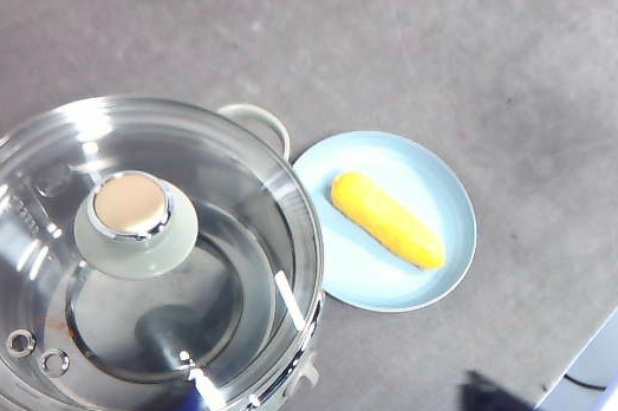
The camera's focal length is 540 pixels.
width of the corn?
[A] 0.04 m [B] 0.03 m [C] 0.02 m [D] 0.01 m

A

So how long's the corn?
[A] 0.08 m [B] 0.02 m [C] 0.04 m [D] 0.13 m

D

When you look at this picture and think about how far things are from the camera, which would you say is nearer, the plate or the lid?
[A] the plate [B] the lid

B

